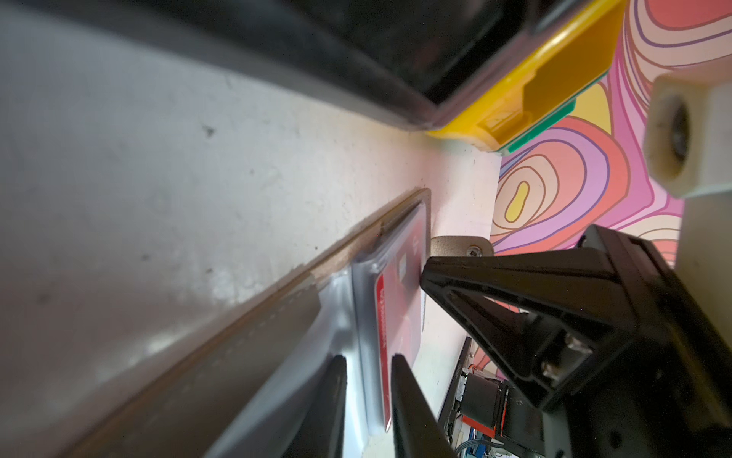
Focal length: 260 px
Checking the spot at <508, 142> against the spot at <635, 308>, the farther from the camera turns out to be the spot at <508, 142>.
Checking the spot at <328, 305> against the spot at <420, 379>, the farther from the camera turns out to be the spot at <420, 379>.
The spot at <393, 326> sits 11.0cm from the camera.
Taking depth into account, the spot at <666, 317> and the spot at <420, 379> are 18.0cm apart.
Relative to the camera, the spot at <666, 317> sits at a depth of 9.5cm.
The distance from the camera to the spot at <405, 253> is 11.7cm.
The spot at <328, 305> and the spot at <635, 308> sit about 11.0cm from each other.
